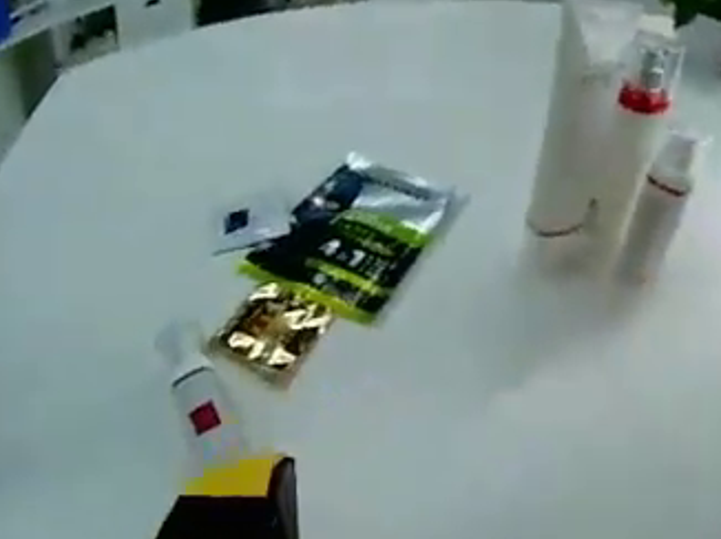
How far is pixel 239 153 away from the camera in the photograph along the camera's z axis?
0.455 m

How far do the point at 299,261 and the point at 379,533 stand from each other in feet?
0.624

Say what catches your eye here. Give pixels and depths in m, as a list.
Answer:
- small white bottle (660, 204): 0.247 m
- red collar (644, 100): 0.237 m
- green-black sachet (354, 237): 0.343 m
- white table (443, 491): 0.203 m
- tall white tube (565, 115): 0.232 m
- red label (206, 411): 0.215 m

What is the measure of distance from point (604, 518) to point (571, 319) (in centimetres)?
13.3

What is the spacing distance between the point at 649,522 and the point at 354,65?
0.648 m

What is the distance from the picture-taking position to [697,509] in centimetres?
16.7

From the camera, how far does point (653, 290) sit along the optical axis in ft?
0.932

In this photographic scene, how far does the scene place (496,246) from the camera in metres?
0.330

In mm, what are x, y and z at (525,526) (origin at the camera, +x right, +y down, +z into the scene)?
(67, 120, 184)

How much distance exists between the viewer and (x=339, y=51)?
69.5 centimetres

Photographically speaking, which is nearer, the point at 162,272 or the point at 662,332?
the point at 662,332

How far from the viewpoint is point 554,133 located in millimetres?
243

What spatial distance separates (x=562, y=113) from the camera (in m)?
0.232

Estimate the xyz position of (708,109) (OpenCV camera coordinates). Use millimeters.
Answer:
(528, -264, 556)

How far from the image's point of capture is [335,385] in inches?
10.05

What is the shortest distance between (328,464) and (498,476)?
84mm

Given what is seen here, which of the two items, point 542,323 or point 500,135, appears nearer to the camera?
point 542,323

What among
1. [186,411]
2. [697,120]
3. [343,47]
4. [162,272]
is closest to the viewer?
[186,411]
